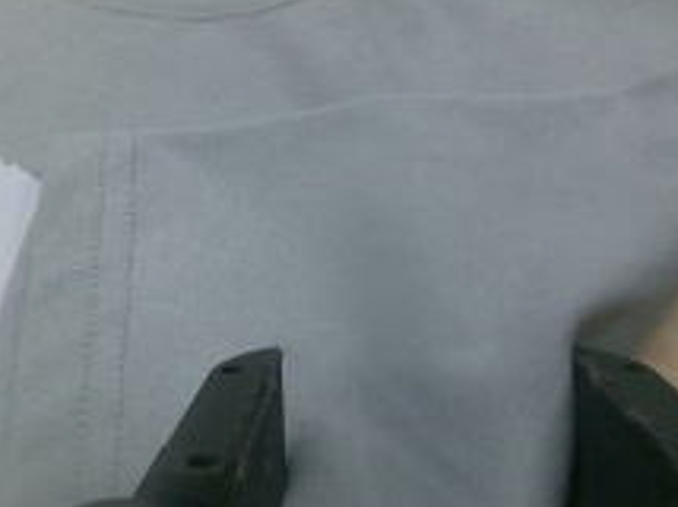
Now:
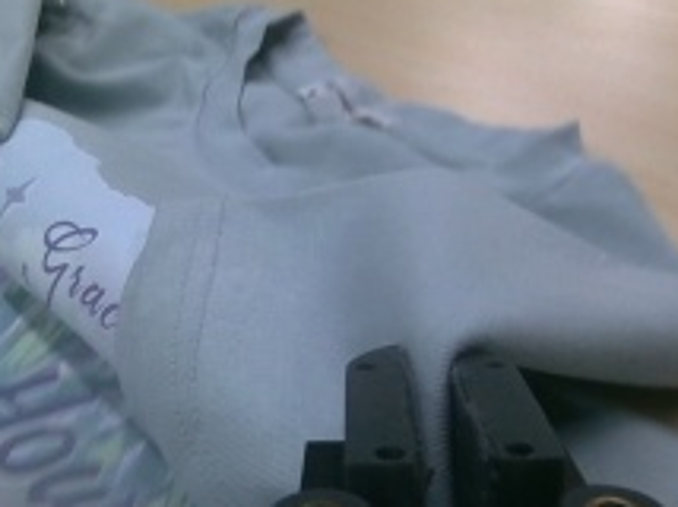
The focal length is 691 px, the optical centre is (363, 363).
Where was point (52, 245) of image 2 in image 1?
moved
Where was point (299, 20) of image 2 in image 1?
out of view
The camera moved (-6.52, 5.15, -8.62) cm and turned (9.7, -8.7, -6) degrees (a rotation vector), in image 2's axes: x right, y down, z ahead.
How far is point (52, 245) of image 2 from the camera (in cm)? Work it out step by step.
Same point in image 1: it moved, so can't triangulate
Depth ≈ 18.9 cm
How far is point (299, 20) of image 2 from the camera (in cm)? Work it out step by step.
Same point in image 1: out of view, so can't triangulate
Depth ≈ 30.5 cm
